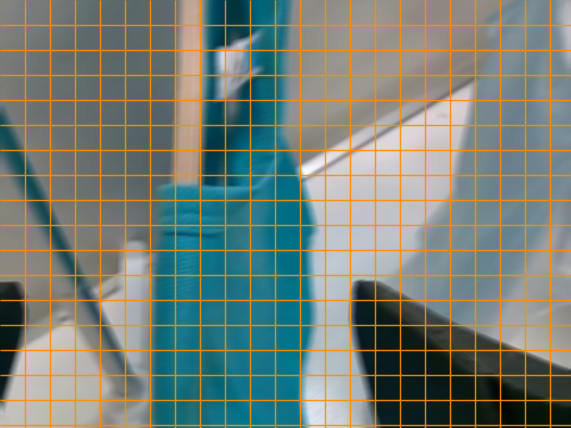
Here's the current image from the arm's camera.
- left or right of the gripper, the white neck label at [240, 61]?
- right
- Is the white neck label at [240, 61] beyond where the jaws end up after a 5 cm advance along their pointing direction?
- yes
